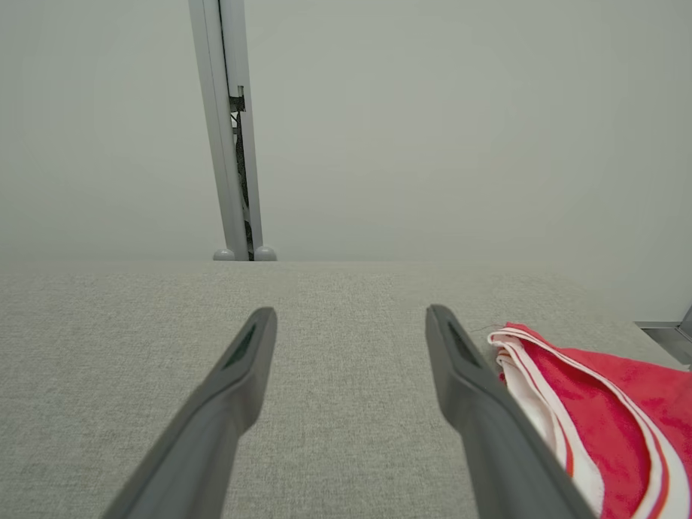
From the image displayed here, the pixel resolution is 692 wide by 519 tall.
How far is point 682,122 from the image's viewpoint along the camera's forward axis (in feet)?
2.04

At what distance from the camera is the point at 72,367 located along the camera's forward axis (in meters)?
0.23

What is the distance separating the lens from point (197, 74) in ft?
1.79

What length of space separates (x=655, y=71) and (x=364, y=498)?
2.474 feet

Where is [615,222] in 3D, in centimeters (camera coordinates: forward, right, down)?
(70.8, 51.7, -7.2)

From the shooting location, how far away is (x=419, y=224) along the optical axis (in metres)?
0.69

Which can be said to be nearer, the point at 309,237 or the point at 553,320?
the point at 553,320

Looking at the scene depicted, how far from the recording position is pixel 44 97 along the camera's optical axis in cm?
53.9

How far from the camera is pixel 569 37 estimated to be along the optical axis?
1.828 feet

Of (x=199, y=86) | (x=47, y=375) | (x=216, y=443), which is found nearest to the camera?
(x=216, y=443)

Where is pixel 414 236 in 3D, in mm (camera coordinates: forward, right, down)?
(700, 129, -43)

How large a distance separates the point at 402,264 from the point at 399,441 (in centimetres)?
23.3

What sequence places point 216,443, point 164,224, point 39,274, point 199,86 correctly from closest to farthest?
point 216,443 < point 39,274 < point 199,86 < point 164,224

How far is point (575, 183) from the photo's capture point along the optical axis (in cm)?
66.8

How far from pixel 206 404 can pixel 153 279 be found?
1.030 ft

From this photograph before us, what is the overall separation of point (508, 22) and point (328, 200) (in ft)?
1.22

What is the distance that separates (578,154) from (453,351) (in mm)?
699

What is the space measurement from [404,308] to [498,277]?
136mm

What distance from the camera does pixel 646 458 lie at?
197mm

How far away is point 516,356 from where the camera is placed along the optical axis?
25.0 centimetres

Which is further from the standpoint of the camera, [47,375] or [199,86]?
[199,86]

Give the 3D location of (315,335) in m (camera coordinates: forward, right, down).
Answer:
(0.278, -0.023, 0.058)

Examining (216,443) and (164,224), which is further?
(164,224)
